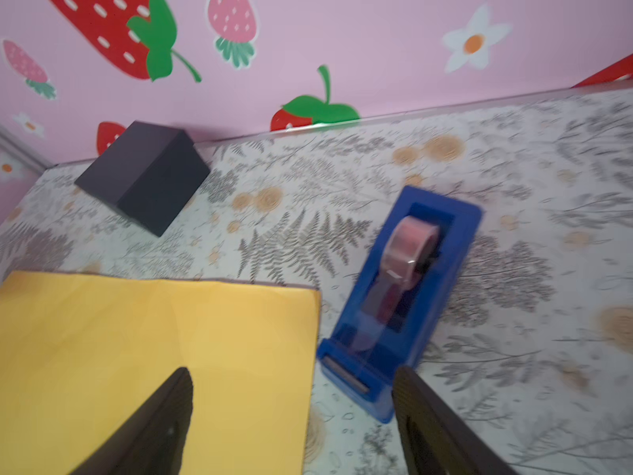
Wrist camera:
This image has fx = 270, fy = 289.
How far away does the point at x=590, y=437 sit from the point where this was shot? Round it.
I'd say 0.18 metres.
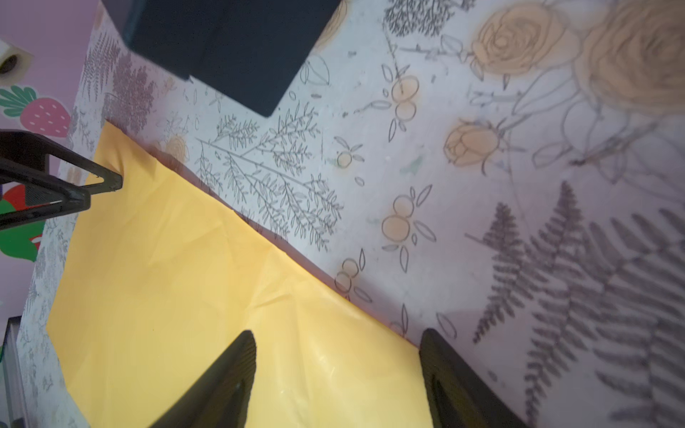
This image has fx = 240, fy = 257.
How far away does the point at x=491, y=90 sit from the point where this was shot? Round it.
I'd say 0.10 metres.
